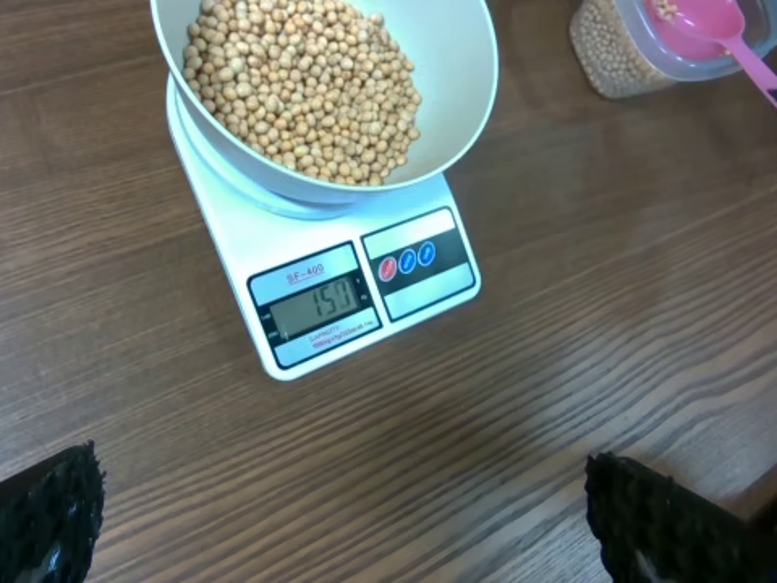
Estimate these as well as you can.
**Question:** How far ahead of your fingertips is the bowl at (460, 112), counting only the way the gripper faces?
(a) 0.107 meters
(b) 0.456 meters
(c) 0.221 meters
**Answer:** c

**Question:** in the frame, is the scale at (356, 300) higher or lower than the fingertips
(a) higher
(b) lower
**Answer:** a

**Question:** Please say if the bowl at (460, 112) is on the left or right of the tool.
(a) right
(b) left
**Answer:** a

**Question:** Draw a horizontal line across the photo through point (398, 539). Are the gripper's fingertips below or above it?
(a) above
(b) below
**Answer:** a

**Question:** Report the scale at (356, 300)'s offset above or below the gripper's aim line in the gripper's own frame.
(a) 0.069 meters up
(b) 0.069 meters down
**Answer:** b

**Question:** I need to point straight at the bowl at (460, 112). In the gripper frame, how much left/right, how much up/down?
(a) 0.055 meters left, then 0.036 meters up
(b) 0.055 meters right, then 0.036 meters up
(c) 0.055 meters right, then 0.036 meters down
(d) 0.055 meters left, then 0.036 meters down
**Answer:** b

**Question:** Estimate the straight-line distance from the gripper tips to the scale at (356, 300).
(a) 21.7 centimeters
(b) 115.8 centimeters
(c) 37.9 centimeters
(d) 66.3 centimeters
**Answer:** a

